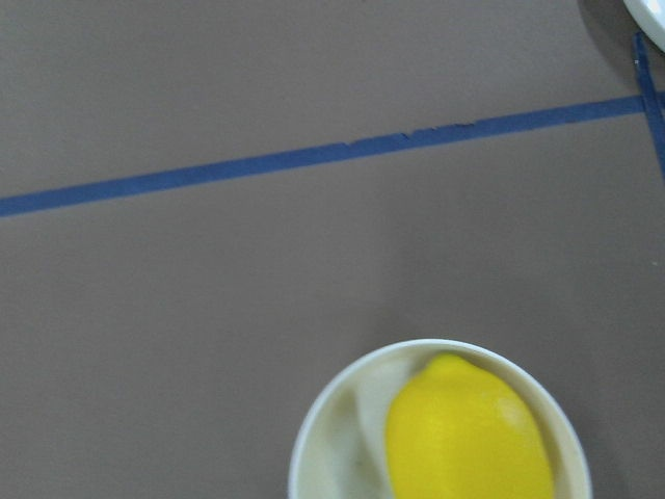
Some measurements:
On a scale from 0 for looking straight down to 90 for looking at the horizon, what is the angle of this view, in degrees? 7 degrees.
